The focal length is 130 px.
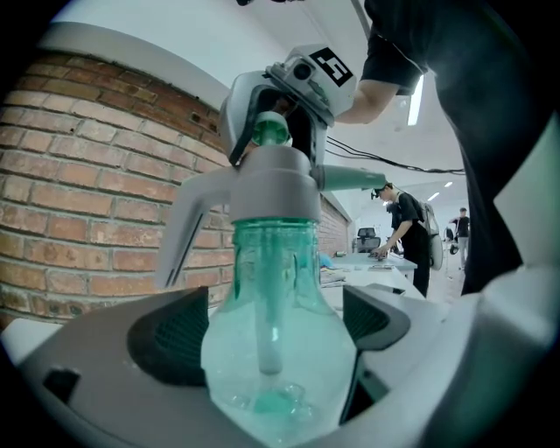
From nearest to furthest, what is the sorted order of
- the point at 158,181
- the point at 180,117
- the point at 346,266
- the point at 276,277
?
the point at 276,277
the point at 158,181
the point at 180,117
the point at 346,266

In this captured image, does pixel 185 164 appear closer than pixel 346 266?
Yes

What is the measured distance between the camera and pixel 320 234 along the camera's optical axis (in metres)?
1.238

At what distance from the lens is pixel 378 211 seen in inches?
134.60

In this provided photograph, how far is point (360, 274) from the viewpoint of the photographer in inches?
26.78

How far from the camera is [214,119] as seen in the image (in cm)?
40.2

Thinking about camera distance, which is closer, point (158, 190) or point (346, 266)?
point (158, 190)

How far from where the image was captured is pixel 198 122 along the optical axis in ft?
1.148

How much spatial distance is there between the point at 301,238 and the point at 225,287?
0.436m

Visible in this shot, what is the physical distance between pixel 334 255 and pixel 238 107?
1.795m

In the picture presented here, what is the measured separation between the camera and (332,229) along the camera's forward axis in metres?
1.663

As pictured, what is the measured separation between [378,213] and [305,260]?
4488mm

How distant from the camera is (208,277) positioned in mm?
358

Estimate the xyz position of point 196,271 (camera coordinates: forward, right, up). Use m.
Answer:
(0.331, -0.237, -0.137)

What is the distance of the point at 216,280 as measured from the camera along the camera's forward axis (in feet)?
1.239

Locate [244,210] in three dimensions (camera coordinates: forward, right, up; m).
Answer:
(0.075, -0.020, 0.008)

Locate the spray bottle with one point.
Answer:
[280,376]

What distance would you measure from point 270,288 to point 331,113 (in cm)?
19.8
